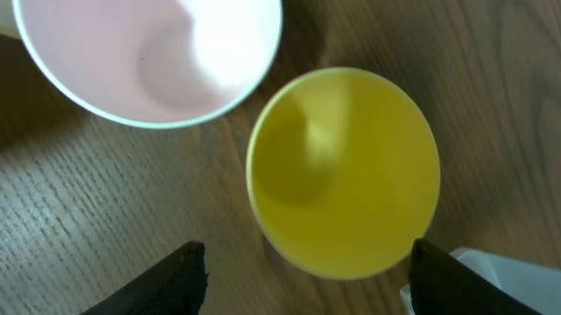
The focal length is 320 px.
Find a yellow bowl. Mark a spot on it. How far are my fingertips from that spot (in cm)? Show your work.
Where the fingertips would meet: at (297, 257), depth ≈ 9.5 cm
Yellow bowl: at (344, 173), depth ≈ 19.2 cm
Forward = object depth − fingertip depth = 19.2 − 9.5 = 9.7 cm
Right of the fingertips ≈ 2.8 cm
Down from the fingertips ≈ -1.7 cm
Total distance = √(forward² + right² + down²) = √(9.7² + 2.8² + (-1.7)²) = 10.2 cm
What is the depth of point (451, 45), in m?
0.231
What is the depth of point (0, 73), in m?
0.154
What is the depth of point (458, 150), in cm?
23.2
